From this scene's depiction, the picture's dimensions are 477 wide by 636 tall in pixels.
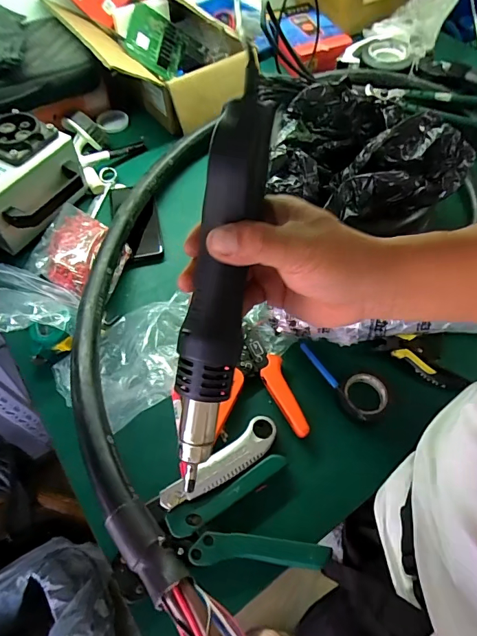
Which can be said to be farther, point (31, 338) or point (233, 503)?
point (31, 338)

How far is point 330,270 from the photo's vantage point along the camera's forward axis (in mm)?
246

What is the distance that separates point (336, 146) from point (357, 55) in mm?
369

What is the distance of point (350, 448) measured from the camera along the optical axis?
19.49 inches

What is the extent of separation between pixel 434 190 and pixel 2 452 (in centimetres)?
121.0

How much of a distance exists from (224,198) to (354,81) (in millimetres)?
707

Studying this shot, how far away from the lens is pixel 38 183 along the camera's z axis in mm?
600

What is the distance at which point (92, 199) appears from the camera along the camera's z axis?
701 mm

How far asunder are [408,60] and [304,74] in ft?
1.219

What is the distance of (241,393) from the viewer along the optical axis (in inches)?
20.42

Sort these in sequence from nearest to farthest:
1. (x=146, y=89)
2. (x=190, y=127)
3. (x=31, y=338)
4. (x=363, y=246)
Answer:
(x=363, y=246)
(x=31, y=338)
(x=146, y=89)
(x=190, y=127)

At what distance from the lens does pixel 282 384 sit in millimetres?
507

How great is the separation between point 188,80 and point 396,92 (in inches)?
15.36

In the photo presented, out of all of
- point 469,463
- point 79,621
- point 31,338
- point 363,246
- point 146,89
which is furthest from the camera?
point 146,89

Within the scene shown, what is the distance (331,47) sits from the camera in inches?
33.11

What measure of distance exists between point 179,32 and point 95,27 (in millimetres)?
155

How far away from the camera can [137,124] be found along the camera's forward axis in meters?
0.832

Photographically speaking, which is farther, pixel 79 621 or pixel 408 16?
pixel 408 16

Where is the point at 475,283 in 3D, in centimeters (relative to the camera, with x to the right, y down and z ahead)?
(16.2, -2.4, 27.8)

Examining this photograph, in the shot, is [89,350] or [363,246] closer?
[363,246]

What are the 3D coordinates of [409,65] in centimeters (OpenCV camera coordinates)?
(36.3, -53.5, 86.1)

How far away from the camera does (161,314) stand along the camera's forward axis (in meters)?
0.555

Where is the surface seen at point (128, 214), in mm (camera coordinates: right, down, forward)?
(-167, -157, 616)
